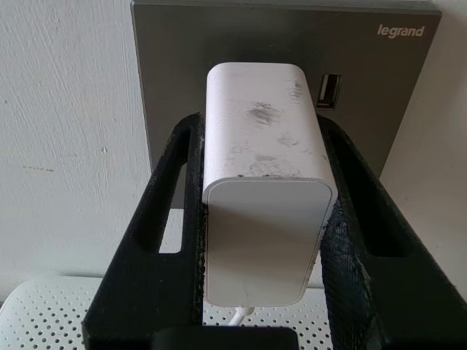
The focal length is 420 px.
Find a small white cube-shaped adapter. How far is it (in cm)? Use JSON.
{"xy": [270, 192], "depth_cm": 9.2}
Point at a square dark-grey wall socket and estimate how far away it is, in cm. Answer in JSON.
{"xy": [357, 40], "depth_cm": 11.6}
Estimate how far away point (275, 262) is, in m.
0.109
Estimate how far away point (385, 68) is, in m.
0.121
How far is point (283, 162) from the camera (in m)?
0.092
